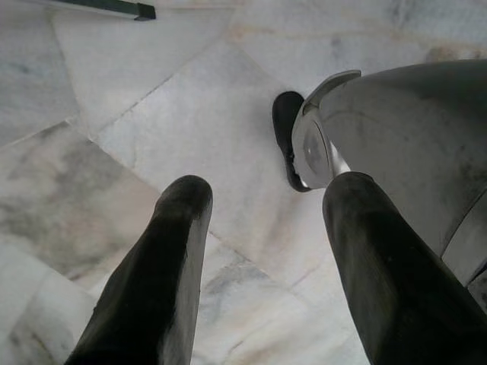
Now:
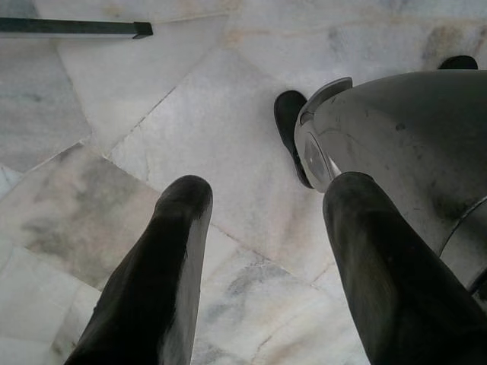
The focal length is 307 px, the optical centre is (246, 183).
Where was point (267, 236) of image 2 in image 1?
[250, 236]
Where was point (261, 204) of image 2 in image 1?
[247, 203]
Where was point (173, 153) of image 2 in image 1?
[163, 143]
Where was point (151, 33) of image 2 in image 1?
[154, 17]
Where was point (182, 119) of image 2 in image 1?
[176, 108]
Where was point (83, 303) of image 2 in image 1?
[50, 291]
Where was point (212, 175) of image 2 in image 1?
[202, 169]
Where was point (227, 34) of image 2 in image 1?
[232, 28]
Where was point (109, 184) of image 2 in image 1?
[93, 168]
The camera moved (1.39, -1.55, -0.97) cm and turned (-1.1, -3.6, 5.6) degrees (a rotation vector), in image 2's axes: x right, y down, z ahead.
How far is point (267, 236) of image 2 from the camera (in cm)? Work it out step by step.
Match in image 1: (250, 236)
Lens distortion: small
With the camera's turn undone = (250, 236) rotated by (1.1, 3.6, -5.6) degrees = (274, 229)
Disparity in x = 274 - 267 = 7 px, too small to triangulate
Depth ≈ 62.5 cm
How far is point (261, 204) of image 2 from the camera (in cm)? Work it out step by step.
Match in image 1: (247, 203)
Lens distortion: small
With the camera's turn undone = (247, 203) rotated by (1.1, 3.6, -5.6) degrees = (268, 196)
Disparity in y = 196 - 204 = -8 px, too small to triangulate
Depth ≈ 60.7 cm
